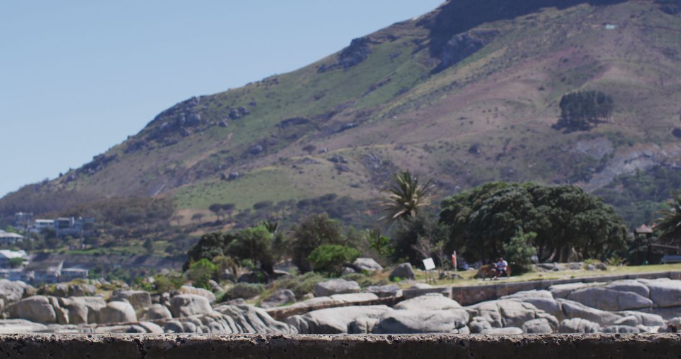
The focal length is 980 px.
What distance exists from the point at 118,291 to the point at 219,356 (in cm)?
3872

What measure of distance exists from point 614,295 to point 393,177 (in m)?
38.3

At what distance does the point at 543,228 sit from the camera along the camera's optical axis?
49.0 meters

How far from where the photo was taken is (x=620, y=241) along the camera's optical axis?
5406 cm

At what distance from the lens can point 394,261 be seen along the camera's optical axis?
194 ft

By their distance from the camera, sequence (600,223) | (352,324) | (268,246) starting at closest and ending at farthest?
1. (352,324)
2. (600,223)
3. (268,246)

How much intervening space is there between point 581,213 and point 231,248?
24670 mm

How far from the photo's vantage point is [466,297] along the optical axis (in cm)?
3269

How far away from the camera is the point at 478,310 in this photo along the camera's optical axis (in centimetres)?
2730

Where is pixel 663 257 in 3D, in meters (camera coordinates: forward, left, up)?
(45.06, -14.82, -3.60)

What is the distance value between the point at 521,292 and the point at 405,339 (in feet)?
85.4

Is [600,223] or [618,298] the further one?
[600,223]

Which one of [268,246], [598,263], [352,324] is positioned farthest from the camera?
[268,246]

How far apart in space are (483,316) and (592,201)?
28058mm

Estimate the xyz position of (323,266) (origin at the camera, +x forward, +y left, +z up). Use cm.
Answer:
(5166, 91, -459)

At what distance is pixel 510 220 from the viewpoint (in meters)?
50.1

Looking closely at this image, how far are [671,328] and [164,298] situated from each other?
23047 millimetres

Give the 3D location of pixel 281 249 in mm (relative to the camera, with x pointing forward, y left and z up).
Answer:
(61656, 3700, -4373)

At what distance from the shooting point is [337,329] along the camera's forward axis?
1038 inches

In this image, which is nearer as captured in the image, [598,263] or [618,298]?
[618,298]

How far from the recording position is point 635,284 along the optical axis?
97.9 feet

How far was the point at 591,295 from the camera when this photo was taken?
29938 mm

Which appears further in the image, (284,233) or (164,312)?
(284,233)
